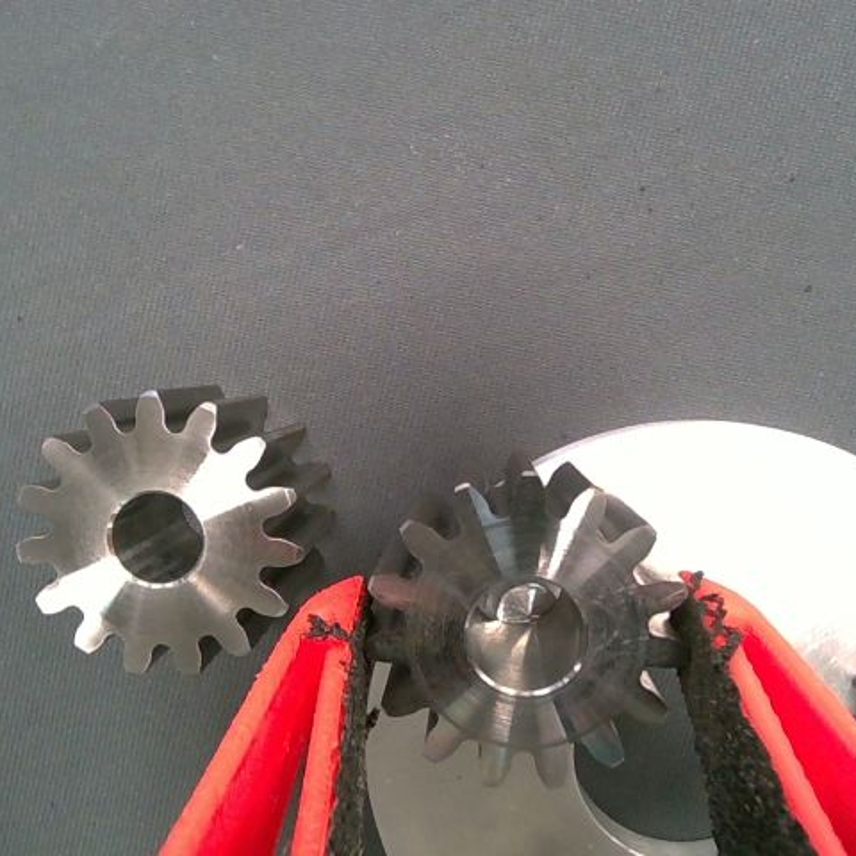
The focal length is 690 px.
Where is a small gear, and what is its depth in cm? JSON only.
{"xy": [222, 491], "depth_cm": 11.4}
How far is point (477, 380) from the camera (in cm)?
14.2
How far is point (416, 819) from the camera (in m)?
0.15
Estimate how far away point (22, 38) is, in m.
0.14
